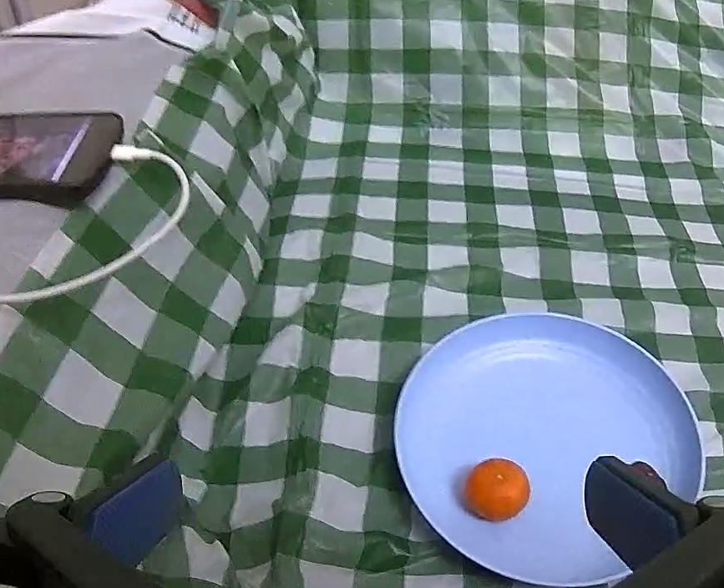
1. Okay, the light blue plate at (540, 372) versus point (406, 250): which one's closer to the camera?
Of the light blue plate at (540, 372) and point (406, 250), the one in front from the camera's view is the light blue plate at (540, 372).
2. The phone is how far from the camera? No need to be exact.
Relative to the camera, the phone sits at a depth of 317 millimeters.
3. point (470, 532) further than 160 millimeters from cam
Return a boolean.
true
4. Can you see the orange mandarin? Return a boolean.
true
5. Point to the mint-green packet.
I don't see any mint-green packet in this image.
